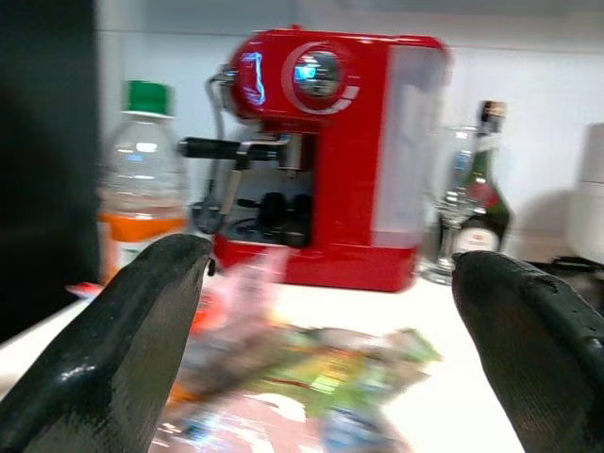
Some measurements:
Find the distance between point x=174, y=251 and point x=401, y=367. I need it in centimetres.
approx 16.7 centimetres

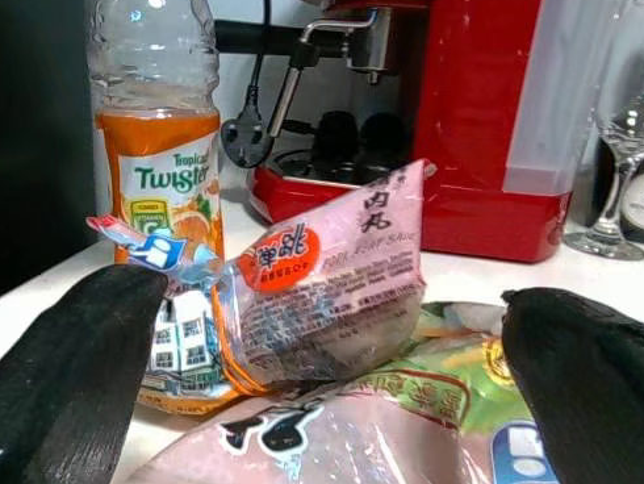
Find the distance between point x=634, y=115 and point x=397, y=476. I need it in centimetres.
approx 43.2 centimetres

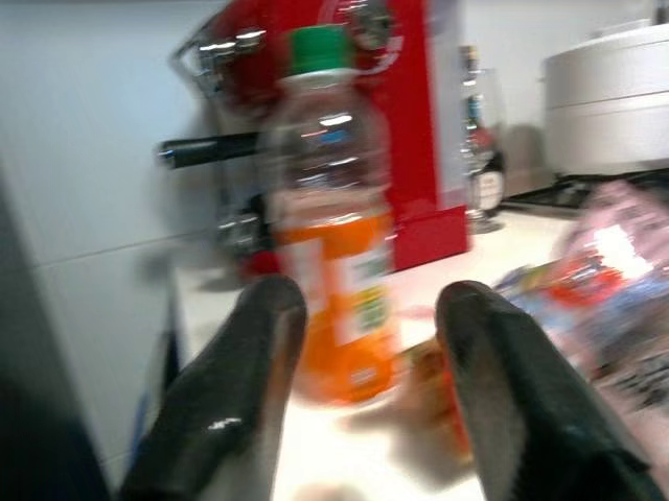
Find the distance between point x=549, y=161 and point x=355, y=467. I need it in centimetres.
approx 59.1 centimetres

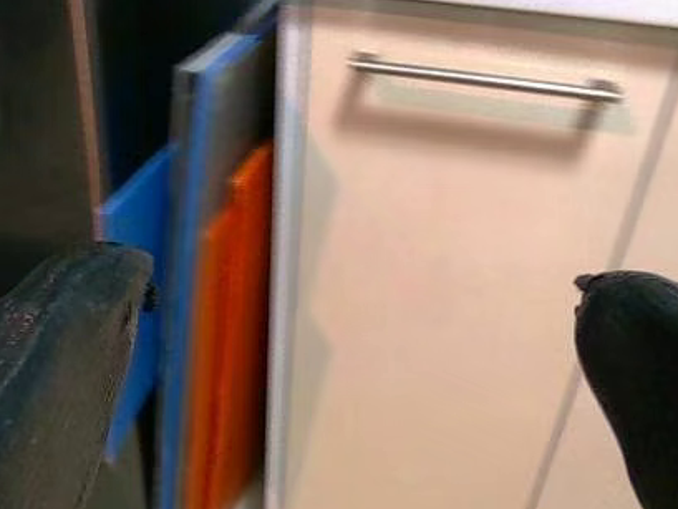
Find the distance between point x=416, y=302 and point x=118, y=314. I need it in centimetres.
approx 55.9 centimetres

